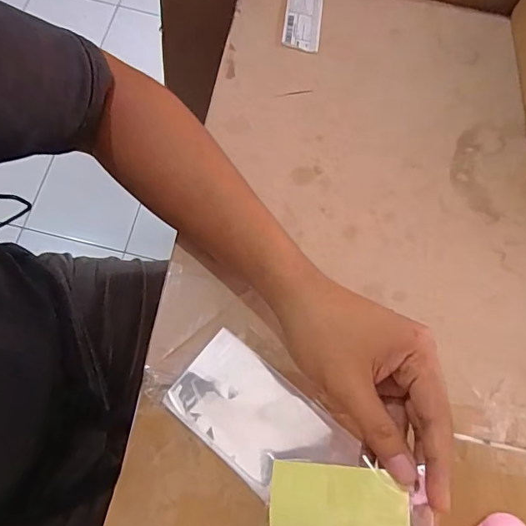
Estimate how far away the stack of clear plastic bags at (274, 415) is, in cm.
35.6
